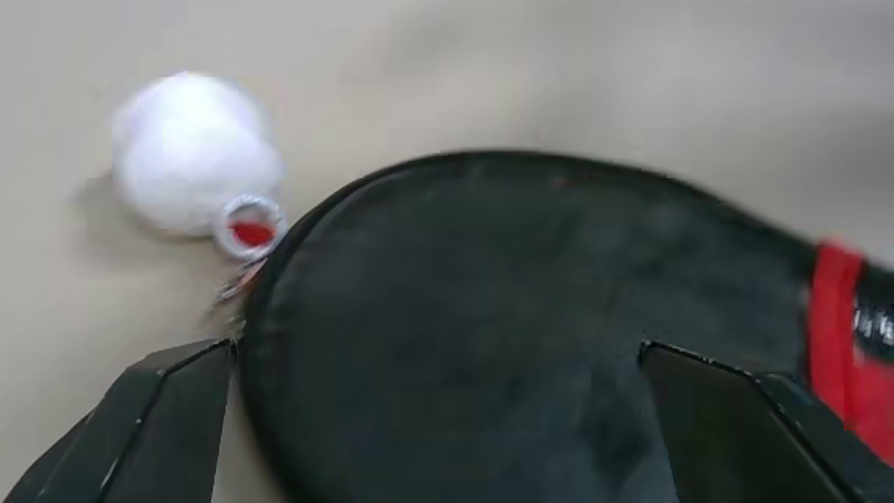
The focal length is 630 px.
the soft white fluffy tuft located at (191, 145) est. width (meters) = 0.056
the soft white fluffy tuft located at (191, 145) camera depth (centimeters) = 20.0
